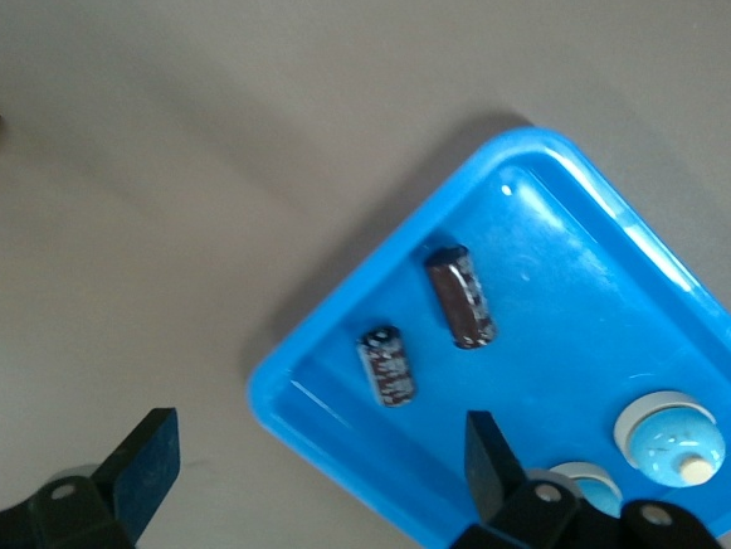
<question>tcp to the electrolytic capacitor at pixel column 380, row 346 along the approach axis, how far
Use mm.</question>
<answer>143 millimeters</answer>
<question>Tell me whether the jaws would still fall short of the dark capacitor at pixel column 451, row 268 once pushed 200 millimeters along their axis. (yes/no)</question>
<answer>No</answer>
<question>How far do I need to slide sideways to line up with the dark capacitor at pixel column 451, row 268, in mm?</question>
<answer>Right by 68 millimeters</answer>
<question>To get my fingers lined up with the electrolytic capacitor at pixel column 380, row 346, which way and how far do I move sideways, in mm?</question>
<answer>Right by 28 millimeters</answer>
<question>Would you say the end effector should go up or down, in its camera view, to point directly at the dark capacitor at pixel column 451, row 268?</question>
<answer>Up</answer>
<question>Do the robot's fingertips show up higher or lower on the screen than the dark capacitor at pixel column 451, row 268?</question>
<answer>Lower</answer>
